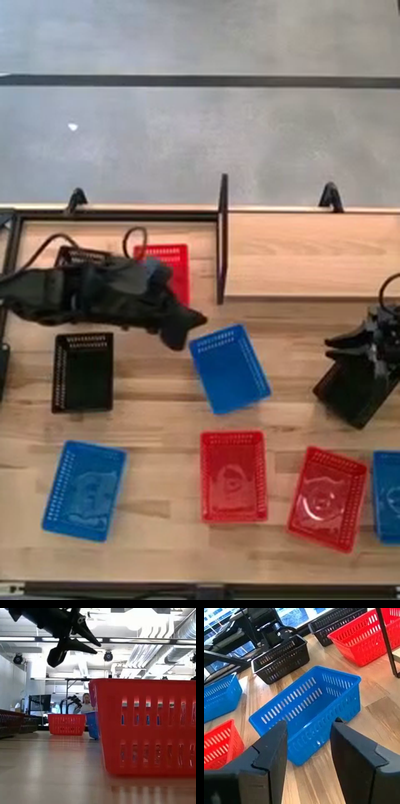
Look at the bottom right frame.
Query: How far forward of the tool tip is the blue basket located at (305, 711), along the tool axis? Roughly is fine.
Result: The forward offset of the blue basket located at (305, 711) from the gripper's fingertips along the gripper's axis is 0.24 meters.
